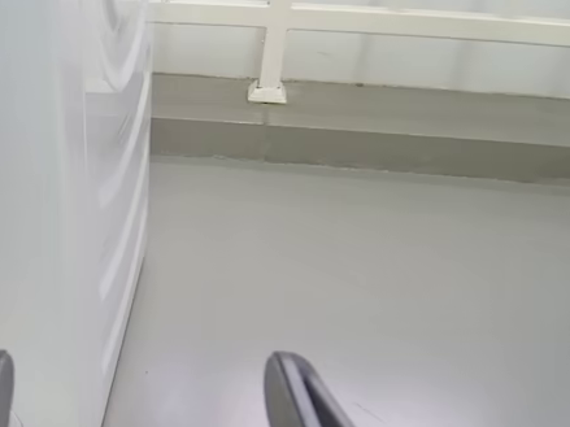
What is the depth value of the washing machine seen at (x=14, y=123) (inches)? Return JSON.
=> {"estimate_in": 16.2}
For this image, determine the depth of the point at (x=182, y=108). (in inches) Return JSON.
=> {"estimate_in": 54.9}
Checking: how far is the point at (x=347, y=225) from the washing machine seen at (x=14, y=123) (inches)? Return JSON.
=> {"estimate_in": 33.6}
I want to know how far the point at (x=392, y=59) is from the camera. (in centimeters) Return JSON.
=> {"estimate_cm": 158.1}
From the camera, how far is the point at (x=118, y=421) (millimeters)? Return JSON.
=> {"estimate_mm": 708}
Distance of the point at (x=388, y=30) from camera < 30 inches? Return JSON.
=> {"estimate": false}
